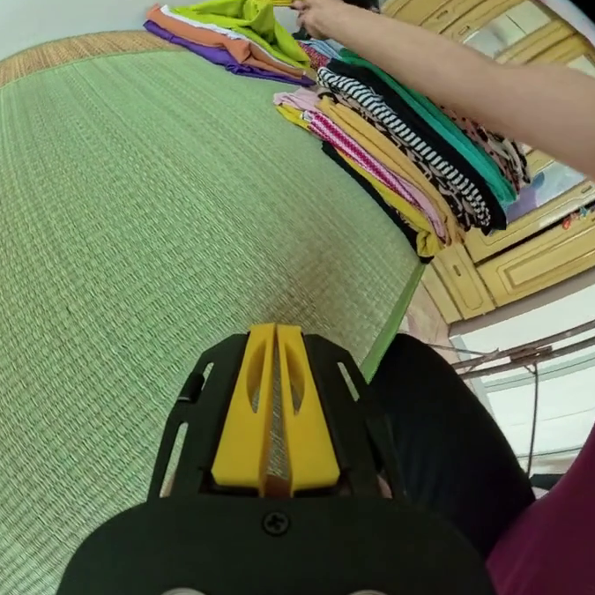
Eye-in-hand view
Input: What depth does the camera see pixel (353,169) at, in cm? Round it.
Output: 53 cm
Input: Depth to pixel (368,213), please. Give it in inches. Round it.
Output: 19 in
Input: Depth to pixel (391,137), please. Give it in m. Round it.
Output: 0.46 m
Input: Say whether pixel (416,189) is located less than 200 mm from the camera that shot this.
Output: No
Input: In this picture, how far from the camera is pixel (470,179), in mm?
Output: 394 mm
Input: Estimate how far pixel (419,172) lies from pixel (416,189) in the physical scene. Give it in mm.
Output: 39 mm
